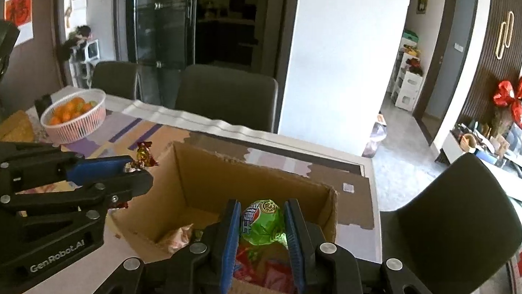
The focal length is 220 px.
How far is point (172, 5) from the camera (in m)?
1.339
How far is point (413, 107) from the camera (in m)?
2.832
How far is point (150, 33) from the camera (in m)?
1.530
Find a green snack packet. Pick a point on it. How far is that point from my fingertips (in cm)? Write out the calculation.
Where the fingertips would meet: at (264, 207), depth ≈ 12.9 cm
Green snack packet: at (263, 222), depth ≈ 10.4 cm
Ahead = object depth - fingertip depth = 10.4 - 12.9 = -2.5 cm
Right of the fingertips ≈ 0.0 cm
Down from the fingertips ≈ 0.1 cm
Total distance = √(ahead² + right² + down²) = √((-2.5)² + 0.0² + 0.1²) = 2.5 cm
